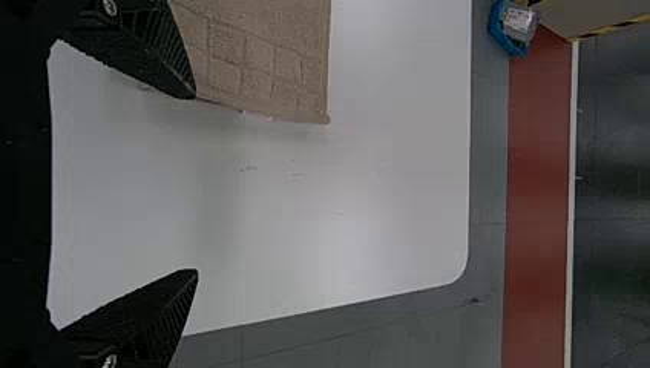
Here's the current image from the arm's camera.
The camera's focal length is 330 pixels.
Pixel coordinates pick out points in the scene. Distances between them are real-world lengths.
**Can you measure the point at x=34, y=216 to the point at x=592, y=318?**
About 11.6 ft

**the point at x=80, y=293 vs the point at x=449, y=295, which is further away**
The point at x=449, y=295

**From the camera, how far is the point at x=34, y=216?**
About 0.3 ft

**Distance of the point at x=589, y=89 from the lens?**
About 8.7 ft

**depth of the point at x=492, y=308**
About 6.3 ft

